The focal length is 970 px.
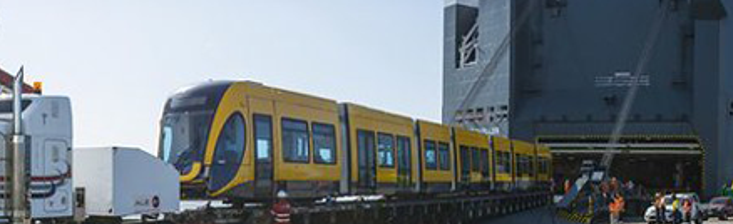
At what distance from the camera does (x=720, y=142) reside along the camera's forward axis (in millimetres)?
47351

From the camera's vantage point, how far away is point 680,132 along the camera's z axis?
1892 inches

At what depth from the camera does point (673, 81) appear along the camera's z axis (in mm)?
48925

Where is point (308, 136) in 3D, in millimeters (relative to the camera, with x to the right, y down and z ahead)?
(-1284, 537, 21333)

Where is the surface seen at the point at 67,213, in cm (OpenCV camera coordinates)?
(-454, 154, 1452)

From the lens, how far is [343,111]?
2323 cm

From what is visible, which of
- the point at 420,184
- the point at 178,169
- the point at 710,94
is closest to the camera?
the point at 178,169

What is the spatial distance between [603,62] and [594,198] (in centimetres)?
1600

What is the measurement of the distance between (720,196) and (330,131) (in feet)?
94.1

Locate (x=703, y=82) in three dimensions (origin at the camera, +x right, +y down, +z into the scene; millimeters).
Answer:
(16063, -1388, 47642)

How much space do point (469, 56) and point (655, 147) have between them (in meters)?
11.3

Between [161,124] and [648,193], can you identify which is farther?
[648,193]

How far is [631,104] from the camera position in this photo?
48.6m

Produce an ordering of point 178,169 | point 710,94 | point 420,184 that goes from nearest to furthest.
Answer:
point 178,169 < point 420,184 < point 710,94

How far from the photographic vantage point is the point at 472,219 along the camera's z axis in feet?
103

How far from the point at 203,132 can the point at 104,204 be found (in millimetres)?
3639

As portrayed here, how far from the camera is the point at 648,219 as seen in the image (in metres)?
32.2

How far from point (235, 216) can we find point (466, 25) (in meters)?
38.6

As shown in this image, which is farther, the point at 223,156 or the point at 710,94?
the point at 710,94

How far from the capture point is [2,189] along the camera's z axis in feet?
43.7

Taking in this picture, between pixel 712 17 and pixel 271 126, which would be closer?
pixel 271 126

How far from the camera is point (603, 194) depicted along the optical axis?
119ft

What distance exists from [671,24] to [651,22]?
952 millimetres
